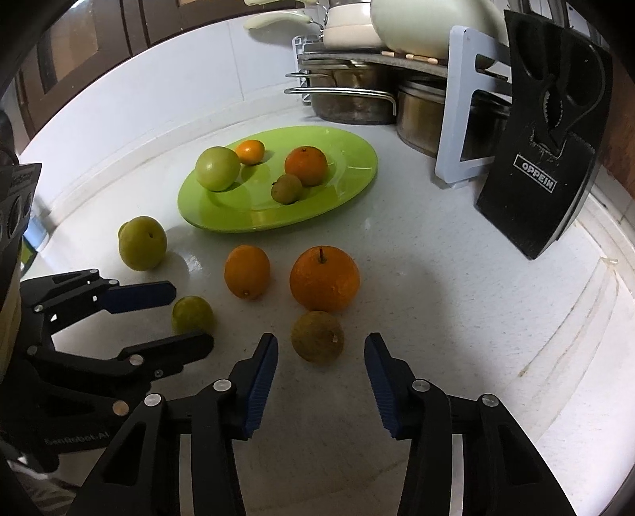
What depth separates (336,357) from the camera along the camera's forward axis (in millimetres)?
124

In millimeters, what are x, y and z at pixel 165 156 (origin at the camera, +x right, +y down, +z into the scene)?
(-318, -240, 386)

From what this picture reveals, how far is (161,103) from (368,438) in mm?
604

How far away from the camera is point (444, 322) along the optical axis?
0.141m

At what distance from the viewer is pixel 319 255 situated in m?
0.136

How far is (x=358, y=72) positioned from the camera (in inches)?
10.48

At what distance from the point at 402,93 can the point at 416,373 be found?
31.6 centimetres

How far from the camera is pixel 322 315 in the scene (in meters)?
0.126

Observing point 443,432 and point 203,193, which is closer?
point 443,432

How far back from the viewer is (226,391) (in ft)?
0.229

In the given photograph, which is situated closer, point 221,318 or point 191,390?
point 191,390

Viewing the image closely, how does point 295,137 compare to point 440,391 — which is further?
point 295,137

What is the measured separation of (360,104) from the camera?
31.1cm

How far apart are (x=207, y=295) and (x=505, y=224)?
260 millimetres

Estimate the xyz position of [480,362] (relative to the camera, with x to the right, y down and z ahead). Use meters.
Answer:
(0.099, 0.056, 0.121)

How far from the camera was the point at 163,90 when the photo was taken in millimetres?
312

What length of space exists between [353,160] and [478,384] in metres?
0.238
